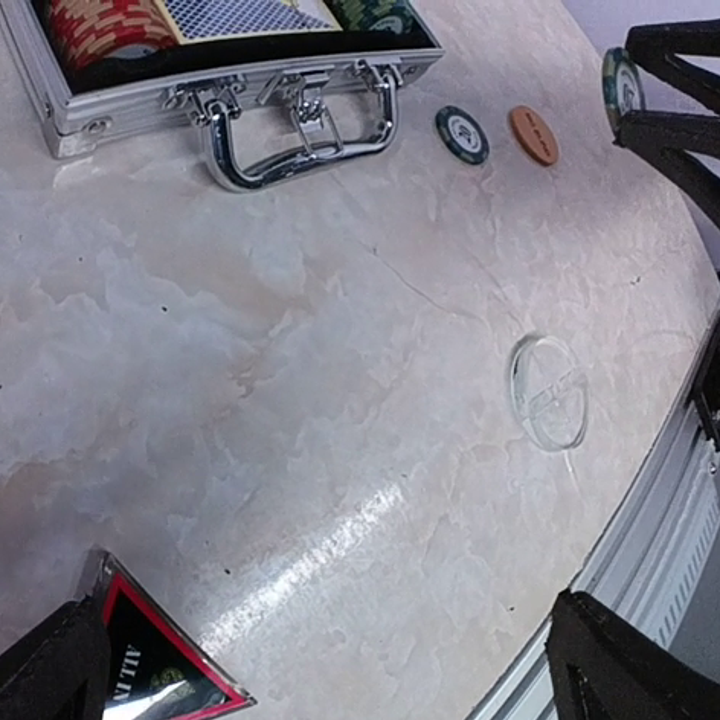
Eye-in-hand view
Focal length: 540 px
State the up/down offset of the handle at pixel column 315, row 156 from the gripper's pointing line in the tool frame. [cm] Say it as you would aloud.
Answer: Seven centimetres up.
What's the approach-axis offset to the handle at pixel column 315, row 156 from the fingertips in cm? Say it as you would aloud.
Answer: Seventeen centimetres.
